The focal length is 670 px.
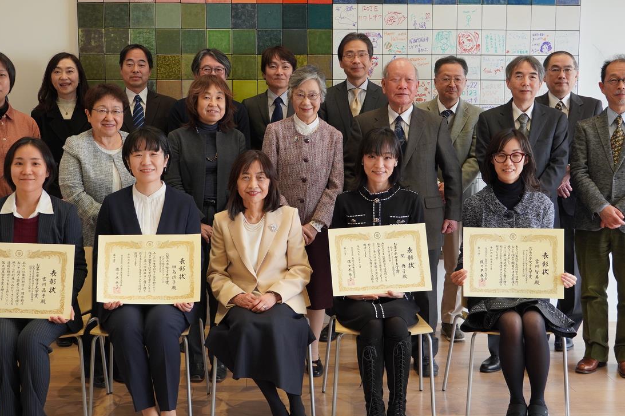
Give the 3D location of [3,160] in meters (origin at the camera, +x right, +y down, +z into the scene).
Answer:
(-1.76, -0.27, 3.82)

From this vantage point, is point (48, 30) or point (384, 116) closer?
point (384, 116)

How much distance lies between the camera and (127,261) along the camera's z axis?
2.98m

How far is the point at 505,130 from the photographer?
3240 mm

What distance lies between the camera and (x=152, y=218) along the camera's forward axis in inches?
124

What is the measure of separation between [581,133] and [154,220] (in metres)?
2.45

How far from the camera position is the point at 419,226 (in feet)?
10.2

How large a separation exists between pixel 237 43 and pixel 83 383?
2.60 meters

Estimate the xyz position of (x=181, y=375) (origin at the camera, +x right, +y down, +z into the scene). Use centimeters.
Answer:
(-73, 94, 375)

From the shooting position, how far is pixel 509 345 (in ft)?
9.87

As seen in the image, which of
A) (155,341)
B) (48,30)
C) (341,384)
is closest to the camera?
(155,341)

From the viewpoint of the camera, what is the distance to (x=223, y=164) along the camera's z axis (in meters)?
3.58

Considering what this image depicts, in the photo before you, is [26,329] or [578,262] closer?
[26,329]

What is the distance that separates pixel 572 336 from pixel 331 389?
1.26 metres

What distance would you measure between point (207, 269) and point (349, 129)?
1.21m

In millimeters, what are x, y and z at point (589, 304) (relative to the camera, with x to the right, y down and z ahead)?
(1610, 562, 3928)

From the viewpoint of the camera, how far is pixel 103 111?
3.46 m

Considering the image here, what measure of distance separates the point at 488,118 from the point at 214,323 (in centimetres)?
195

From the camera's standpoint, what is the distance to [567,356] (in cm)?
409

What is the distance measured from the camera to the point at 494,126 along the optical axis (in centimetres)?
389

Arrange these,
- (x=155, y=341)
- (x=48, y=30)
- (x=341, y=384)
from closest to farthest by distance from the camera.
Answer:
(x=155, y=341), (x=341, y=384), (x=48, y=30)

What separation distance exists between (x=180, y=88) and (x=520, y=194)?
2526mm

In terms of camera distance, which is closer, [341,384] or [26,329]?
[26,329]
